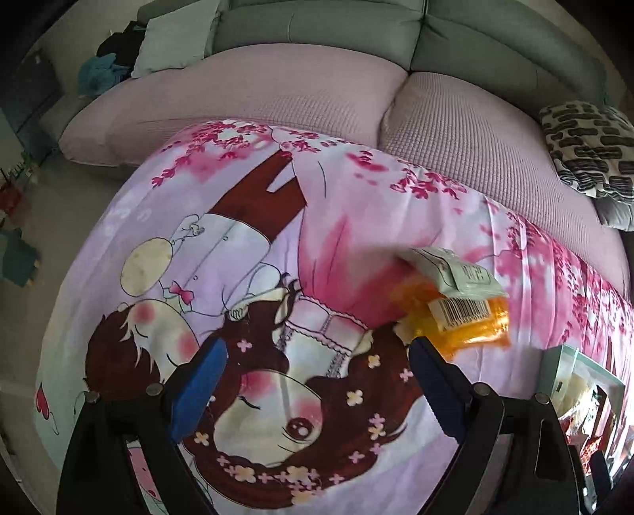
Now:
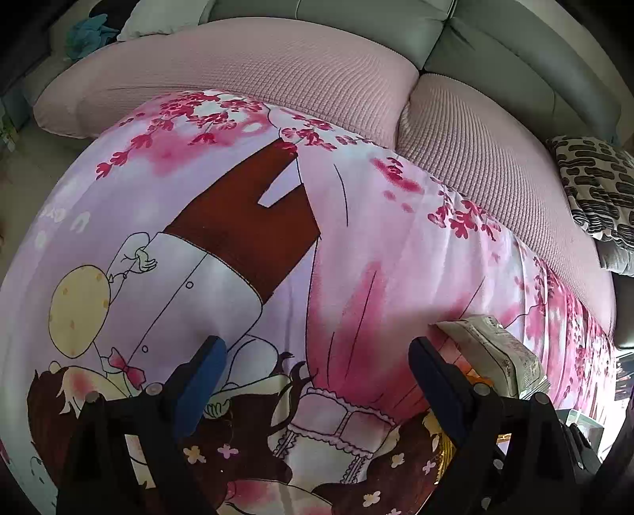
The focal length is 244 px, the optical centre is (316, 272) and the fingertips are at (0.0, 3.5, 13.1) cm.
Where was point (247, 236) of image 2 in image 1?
[260, 209]
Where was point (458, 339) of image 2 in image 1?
[408, 258]
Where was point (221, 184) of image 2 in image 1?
[243, 182]
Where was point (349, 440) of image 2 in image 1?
[331, 337]
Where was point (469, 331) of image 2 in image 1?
[416, 251]
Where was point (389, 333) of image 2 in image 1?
[358, 261]
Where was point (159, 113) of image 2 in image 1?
[192, 140]
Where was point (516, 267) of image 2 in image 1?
[483, 219]
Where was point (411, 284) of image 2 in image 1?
[374, 229]
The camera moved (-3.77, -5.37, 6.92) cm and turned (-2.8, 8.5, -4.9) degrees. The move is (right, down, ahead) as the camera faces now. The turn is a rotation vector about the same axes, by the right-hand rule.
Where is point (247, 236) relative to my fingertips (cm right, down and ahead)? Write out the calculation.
Match in image 1: (260, 209)
Lens distortion: small
Corrected for the turn = (260, 209) rotated by (2.8, -8.5, 4.9) degrees = (226, 186)
Parallax in y = 186 - 236 = -50 px
Pixels from centre = 186 - 272 = -86 px
Depth = (focal length × move down - pixels from centre × move ahead) / parallax = (244 × (-5.37) - (-86) × 6.92) / (-50) = (-1310.28 - (-595.12)) / (-50) = -715.16 / (-50) = 14.3 cm
Right of the camera ≈ -4.2 cm
Down from the camera ≈ -2.2 cm
Offset = (right, down, depth) - fingertips = (-4.2, -2.2, 14.3) - (0.0, 3.5, 13.1) = (-4.2, -5.7, 1.2) cm
Is that point where the fingertips would close? no
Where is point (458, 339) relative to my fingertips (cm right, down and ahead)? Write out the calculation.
Match in image 1: (408, 258)
Lens distortion: too large to triangulate
Depth ≈ 12.5 cm
Right of the camera ≈ 8.6 cm
Down from the camera ≈ 4.0 cm
Offset = (right, down, depth) - fingertips = (8.6, 4.0, 12.5) - (0.0, 3.5, 13.1) = (8.6, 0.5, -0.6) cm
Is that point where the fingertips would close? no
